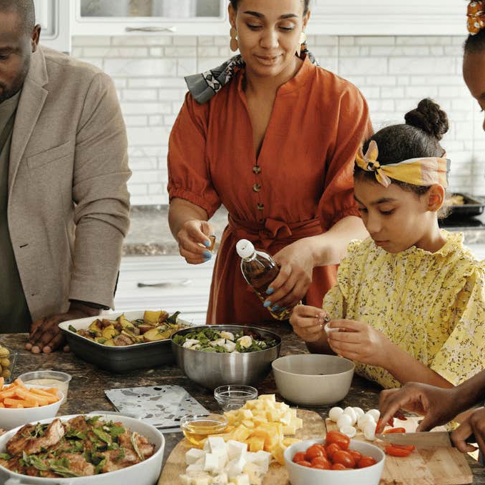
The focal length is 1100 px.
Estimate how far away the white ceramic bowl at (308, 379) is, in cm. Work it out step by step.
Edges: (272, 371), (354, 371)
Actual size: about 13.2 cm
Size in pixels = 354 - 272 = 82 px
Depth = focal length * actual size / size in pixels = 1100 * 13.2 / 82 = 177.1 cm
